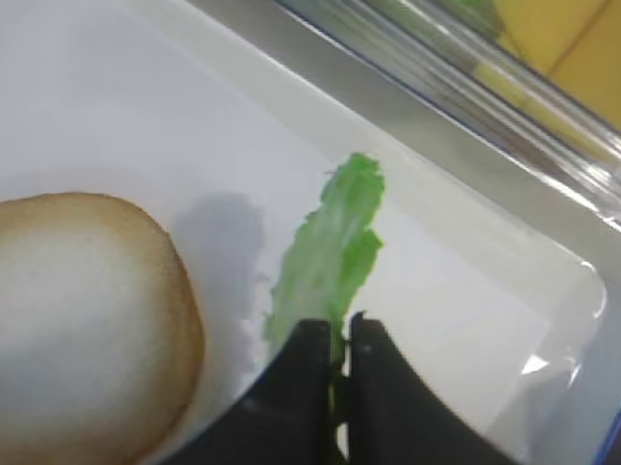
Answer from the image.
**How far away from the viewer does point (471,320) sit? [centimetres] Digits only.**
24.9

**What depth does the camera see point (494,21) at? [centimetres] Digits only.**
23.4

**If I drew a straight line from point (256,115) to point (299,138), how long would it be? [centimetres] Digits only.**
1.8

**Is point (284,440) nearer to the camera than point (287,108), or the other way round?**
point (284,440)

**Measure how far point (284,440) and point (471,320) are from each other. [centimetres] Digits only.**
18.6

